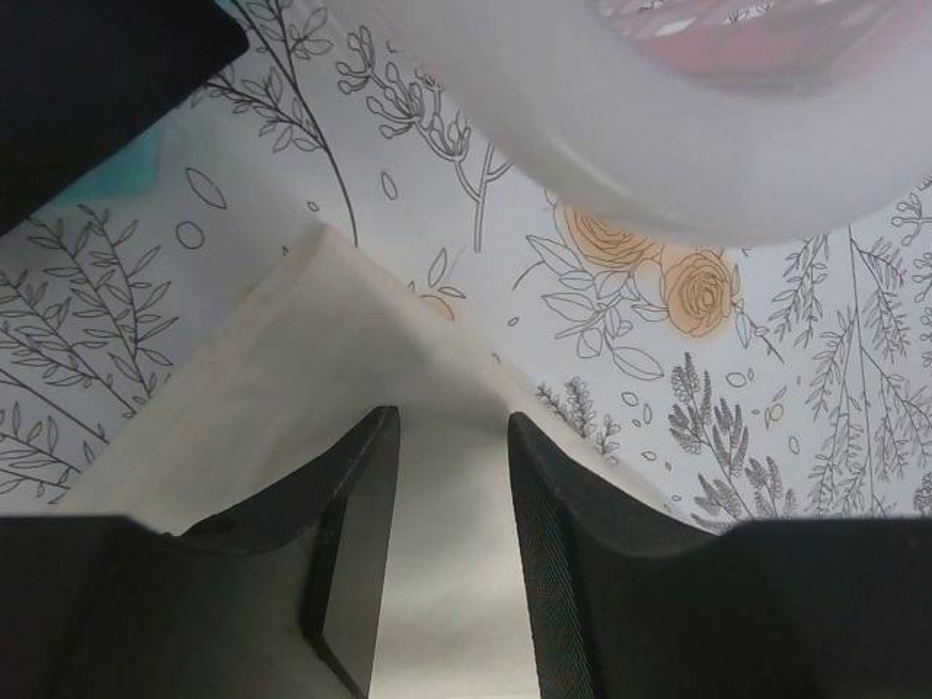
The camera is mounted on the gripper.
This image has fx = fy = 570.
* **hand lateral shift for the cream cloth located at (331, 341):** left 0.030 metres
